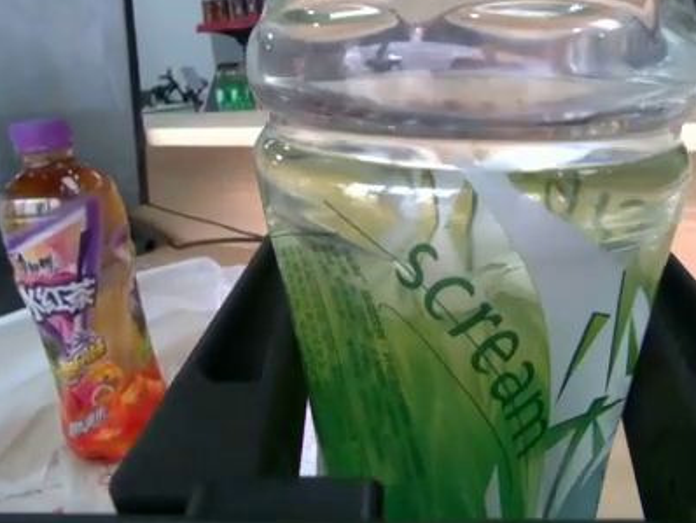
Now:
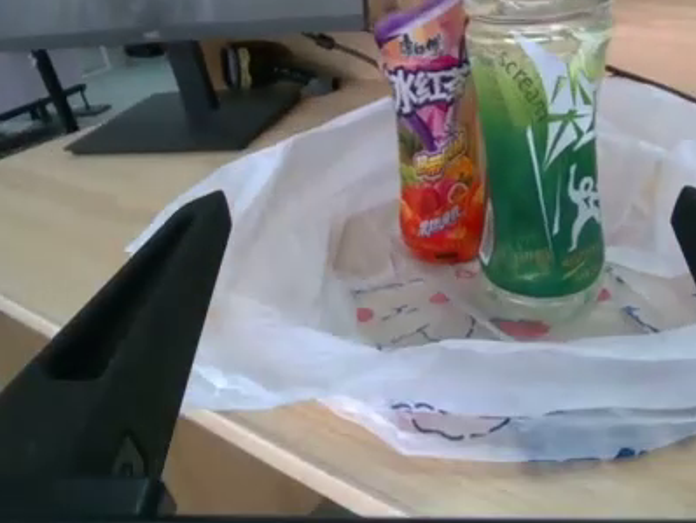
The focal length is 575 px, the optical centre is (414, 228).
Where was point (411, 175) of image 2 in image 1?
[60, 377]
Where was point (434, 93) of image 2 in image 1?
[58, 305]
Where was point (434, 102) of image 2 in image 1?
[60, 312]
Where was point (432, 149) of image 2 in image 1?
[67, 355]
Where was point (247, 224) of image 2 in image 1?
out of view
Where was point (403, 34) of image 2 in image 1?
[17, 253]
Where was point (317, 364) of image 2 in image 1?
out of view
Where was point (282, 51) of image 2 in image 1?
hidden
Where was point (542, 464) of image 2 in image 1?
out of view
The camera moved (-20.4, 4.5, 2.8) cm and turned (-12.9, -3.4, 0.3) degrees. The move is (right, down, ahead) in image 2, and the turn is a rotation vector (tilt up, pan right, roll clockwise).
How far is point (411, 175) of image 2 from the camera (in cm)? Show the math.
Match in image 1: (60, 377)
Lens distortion: small
Corrected for the turn = (60, 377) rotated by (12.9, 3.4, -0.3) degrees = (116, 243)
Parallax in x = 116 − 411 = -295 px
Pixels from centre = 116 − 414 = -298 px
Depth = (focal length × move right − pixels from centre × move ahead) / parallax = (575 × (-20.4) − (-298) × 2.8) / (-295) = (-11730 − (-834.4)) / (-295) = -10895.6 / (-295) = 36.9 cm
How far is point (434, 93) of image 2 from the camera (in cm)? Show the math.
Match in image 1: (58, 305)
Lens distortion: small
Corrected for the turn = (58, 305) rotated by (12.9, 3.4, -0.3) degrees = (105, 176)
Parallax in x = 105 − 434 = -329 px
Pixels from centre = 105 − 414 = -309 px
Depth = (focal length × move right − pixels from centre × move ahead) / parallax = (575 × (-20.4) − (-309) × 2.8) / (-329) = (-11730 − (-865.2)) / (-329) = -10864.8 / (-329) = 33.0 cm
